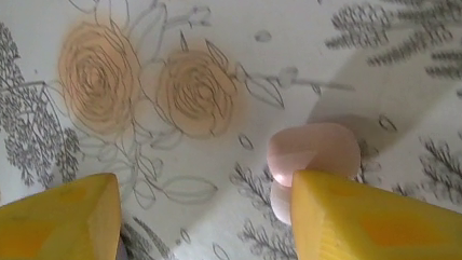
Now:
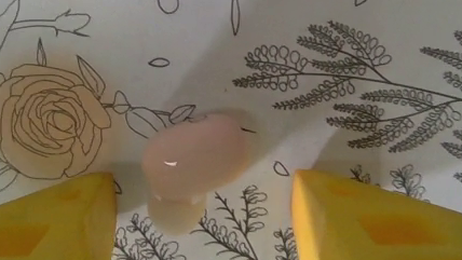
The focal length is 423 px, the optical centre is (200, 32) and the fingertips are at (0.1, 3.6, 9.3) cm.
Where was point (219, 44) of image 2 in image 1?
[308, 13]
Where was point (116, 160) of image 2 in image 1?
[244, 119]
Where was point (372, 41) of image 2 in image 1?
out of view
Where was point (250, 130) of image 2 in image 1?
[349, 87]
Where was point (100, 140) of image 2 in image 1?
[231, 105]
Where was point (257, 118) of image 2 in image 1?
[353, 76]
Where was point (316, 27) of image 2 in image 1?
out of view
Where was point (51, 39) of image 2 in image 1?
[188, 31]
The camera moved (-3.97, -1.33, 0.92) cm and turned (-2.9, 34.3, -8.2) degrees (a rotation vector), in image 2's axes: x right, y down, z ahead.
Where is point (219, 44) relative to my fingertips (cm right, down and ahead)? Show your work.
Same point in image 1: (308, 13)
Lens distortion: small
Corrected for the turn = (308, 13) rotated by (2.9, -34.3, 8.2) degrees = (50, -13)
Disparity in x = 50 - 219 = -169 px
Pixels from centre = 50 - 200 = -150 px
Depth = (focal length · move right - pixels from centre · move ahead) / disparity = (423 · (-3.97) - (-150) · 0.92) / (-169) = (-1679.31 - (-138)) / (-169) = -1541.31 / (-169) = 9.1 cm
Right of the camera = (x - centre x) · depth / focal length = (219 - 200) · 9.1 / 423 = 0.4 cm
Down from the camera = (y - centre y) · depth / focal length = (44 - 32) · 9.1 / 423 = 0.3 cm
From the fingertips = (right, down, depth) - fingertips = (0.4, 0.3, 9.1) - (0.1, 3.6, 9.3) = (0.3, -3.3, -0.2) cm
Would closing now pinch that exact spot? no
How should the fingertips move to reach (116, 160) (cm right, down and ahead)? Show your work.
Same point in image 1: (244, 119)
Lens distortion: small
Corrected for the turn = (244, 119) rotated by (2.9, -34.3, 8.2) degrees = (-41, 93)
Disparity in x = -41 - 116 = -157 px
Pixels from centre = -41 - 200 = -241 px
Depth = (focal length · move right - pixels from centre · move ahead) / disparity = (423 · (-3.97) - (-241) · 0.92) / (-157) = (-1679.31 - (-221.72)) / (-157) = -1457.59 / (-157) = 9.3 cm
Right of the camera = (x - centre x) · depth / focal length = (116 - 200) · 9.3 / 423 = -1.8 cm
Down from the camera = (y - centre y) · depth / focal length = (160 - 32) · 9.3 / 423 = 2.8 cm
From the fingertips = (right, down, depth) - fingertips = (-1.8, 2.8, 9.3) - (0.1, 3.6, 9.3) = (-1.9, -0.8, 0.0) cm
Would closing now pinch that exact spot? yes
